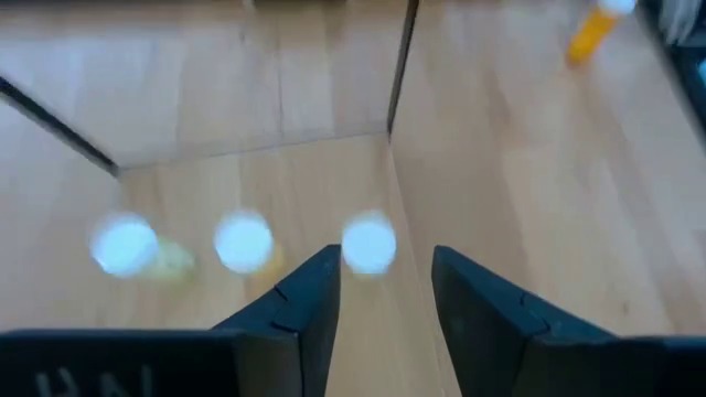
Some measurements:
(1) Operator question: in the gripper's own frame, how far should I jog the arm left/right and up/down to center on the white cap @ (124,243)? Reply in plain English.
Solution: It's 12.6 centimeters to the left and 2.4 centimeters down.
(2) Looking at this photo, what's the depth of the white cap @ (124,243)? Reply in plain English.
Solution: About 17.6 centimeters.
